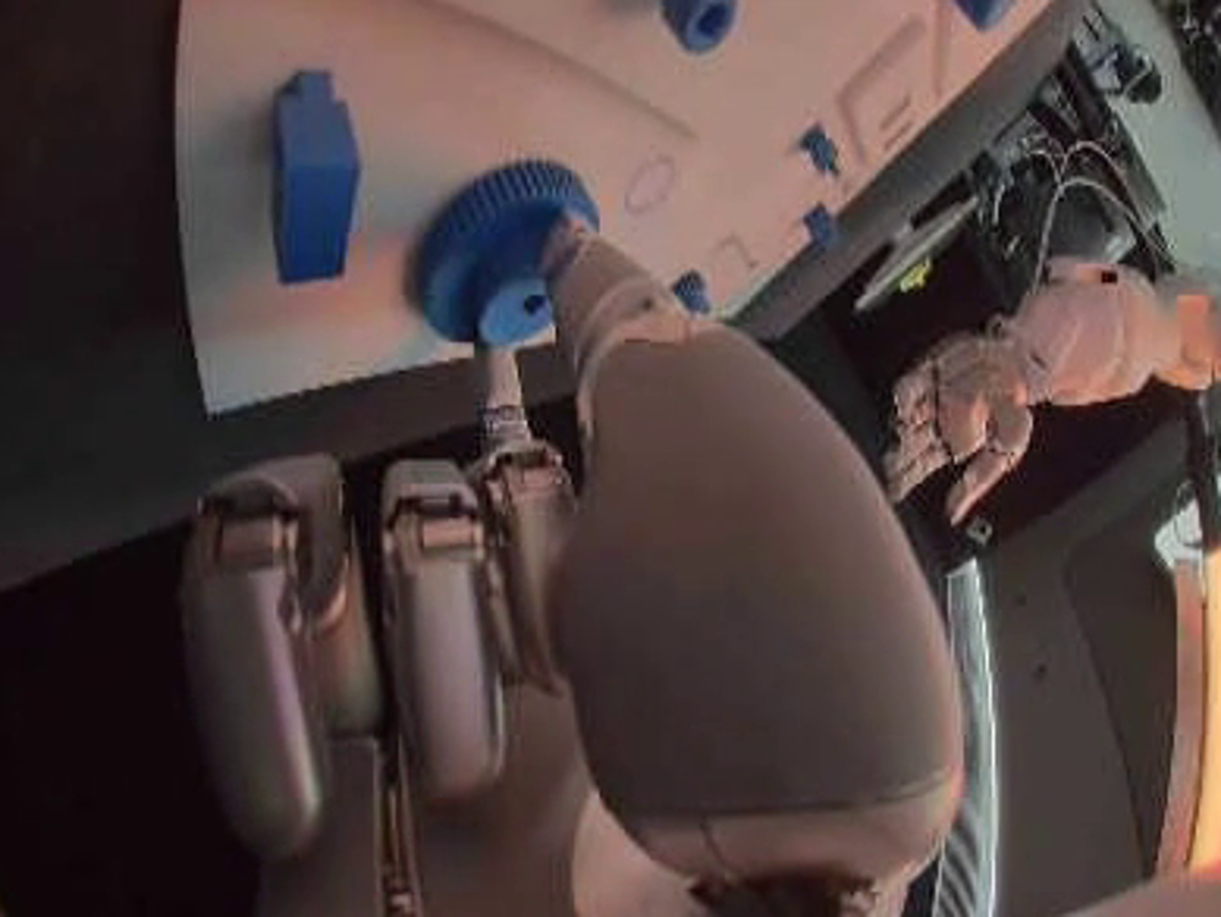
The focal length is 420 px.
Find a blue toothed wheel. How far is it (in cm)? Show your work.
Pixel: (503, 249)
Endpoints: (452, 341), (545, 160)
Apparent size = sqrt((545 - 452)^2 + (341 - 160)^2) = 203 px
Physical size: about 6.0 cm
Depth = focal length * physical size / apparent size = 420 * 6.0 / 203 = 12.4 cm
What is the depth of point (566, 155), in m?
0.120
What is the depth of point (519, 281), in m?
0.126
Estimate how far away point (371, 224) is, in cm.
9.6
